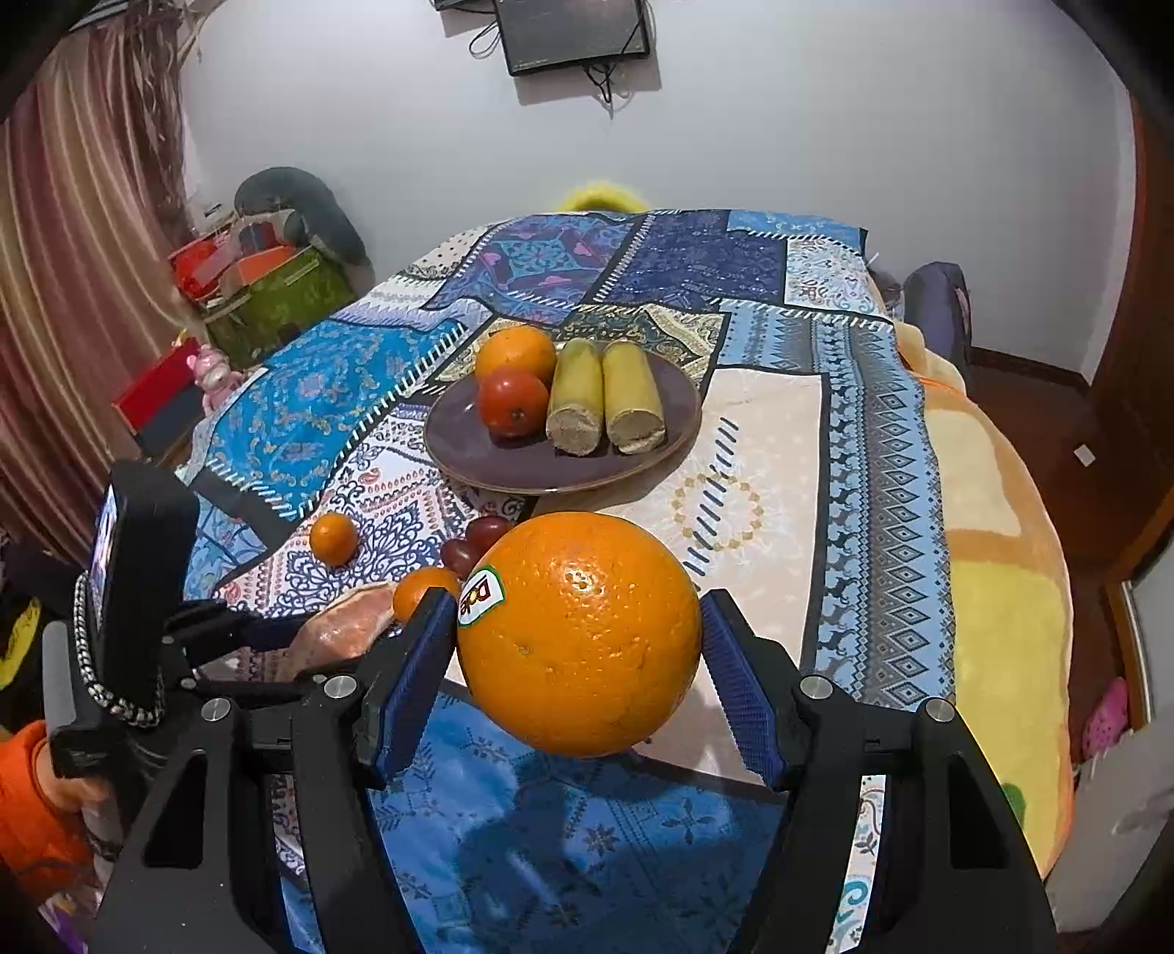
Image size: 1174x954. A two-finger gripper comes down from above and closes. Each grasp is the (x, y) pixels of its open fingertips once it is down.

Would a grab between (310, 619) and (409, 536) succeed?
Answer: No

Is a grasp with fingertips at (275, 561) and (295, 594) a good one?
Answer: No

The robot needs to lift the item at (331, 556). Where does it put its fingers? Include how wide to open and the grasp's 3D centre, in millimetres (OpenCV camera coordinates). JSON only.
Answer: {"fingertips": [[315, 580], [364, 514]], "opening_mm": 57, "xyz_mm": [-151, 39, 264]}

